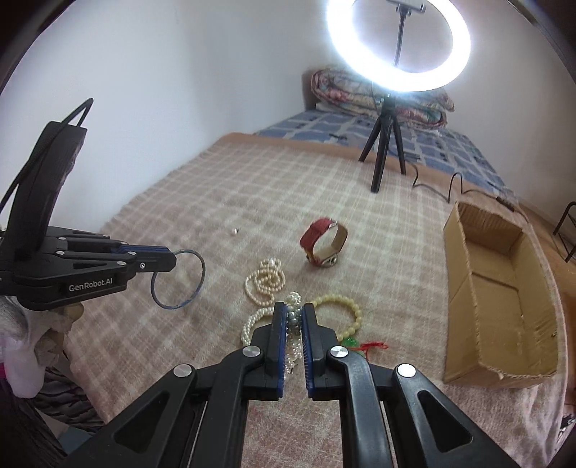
From the lens, the surface at (187,175) is about 474 mm away.
From the viewpoint, the surface at (324,107) is farther than the surface at (345,208) by approximately 648 mm.
Seen from the camera, of the surface at (349,241) and the surface at (325,360) the further one is the surface at (349,241).
The camera sees the surface at (377,261) at a depth of 275 mm.
In this image, the depth of the surface at (114,221) is roughly 370 mm.
